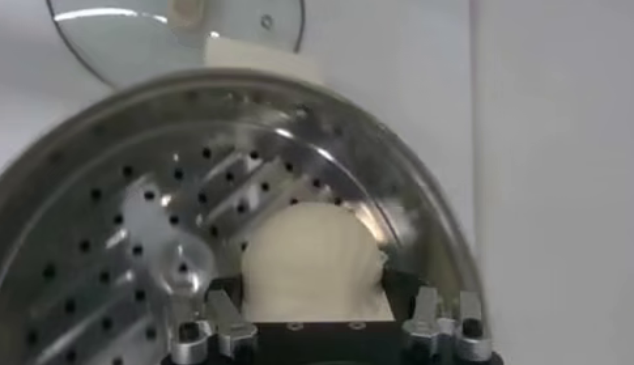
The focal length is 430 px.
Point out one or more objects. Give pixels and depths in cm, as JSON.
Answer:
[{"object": "bun", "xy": [310, 264], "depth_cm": 21.9}]

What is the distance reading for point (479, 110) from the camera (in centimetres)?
59.7

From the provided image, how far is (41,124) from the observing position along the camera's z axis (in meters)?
0.399

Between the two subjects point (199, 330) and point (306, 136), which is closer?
point (199, 330)

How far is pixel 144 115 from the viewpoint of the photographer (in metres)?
0.257

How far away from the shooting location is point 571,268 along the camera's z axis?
45.1 cm

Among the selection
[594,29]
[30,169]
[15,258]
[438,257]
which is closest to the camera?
[30,169]

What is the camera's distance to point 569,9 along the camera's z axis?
0.508 metres

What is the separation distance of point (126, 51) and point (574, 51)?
0.490 meters

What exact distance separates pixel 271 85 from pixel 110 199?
12.8 centimetres

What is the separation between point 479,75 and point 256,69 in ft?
1.470

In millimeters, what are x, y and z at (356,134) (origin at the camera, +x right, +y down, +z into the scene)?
(25, -32, 283)

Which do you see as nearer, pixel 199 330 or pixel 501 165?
pixel 199 330

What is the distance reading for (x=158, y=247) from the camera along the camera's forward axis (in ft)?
0.914

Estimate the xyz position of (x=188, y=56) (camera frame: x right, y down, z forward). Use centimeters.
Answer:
(-14.0, -13.6, 46.2)

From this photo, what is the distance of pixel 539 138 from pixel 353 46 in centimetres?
24.7

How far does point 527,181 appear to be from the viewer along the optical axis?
1.708 feet

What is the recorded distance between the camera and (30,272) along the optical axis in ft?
0.803
